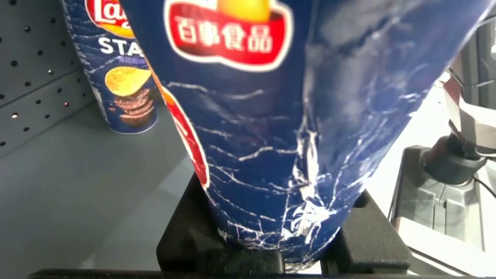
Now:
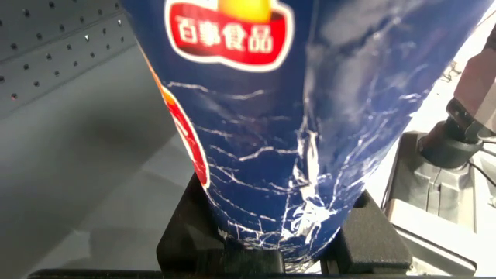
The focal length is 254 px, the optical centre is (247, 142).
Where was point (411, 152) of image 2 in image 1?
[414, 167]
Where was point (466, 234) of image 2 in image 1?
[474, 252]
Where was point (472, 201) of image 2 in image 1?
[478, 217]
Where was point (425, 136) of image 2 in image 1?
[428, 150]
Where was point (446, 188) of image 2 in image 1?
[451, 204]
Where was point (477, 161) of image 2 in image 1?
[484, 177]
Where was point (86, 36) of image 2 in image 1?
hidden
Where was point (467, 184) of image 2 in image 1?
[472, 200]
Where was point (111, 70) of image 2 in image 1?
hidden
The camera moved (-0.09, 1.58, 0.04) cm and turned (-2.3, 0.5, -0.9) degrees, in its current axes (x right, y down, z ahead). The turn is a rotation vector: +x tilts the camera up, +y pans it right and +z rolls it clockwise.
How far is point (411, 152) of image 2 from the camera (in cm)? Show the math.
In image 1: (414, 167)
Lens distortion: small
Without the rotation = (414, 167) rotated by (2.3, -0.5, 0.9) degrees = (410, 159)
Parallax in y = 159 - 152 = 7 px, too small to triangulate
Depth ~ 51.5 cm
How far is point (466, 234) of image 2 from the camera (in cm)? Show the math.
In image 1: (474, 252)
Lens distortion: small
Without the rotation = (474, 252) rotated by (2.3, -0.5, 0.9) degrees = (465, 243)
Parallax in y = 243 - 234 = 9 px, too small to triangulate
Depth ~ 41.6 cm
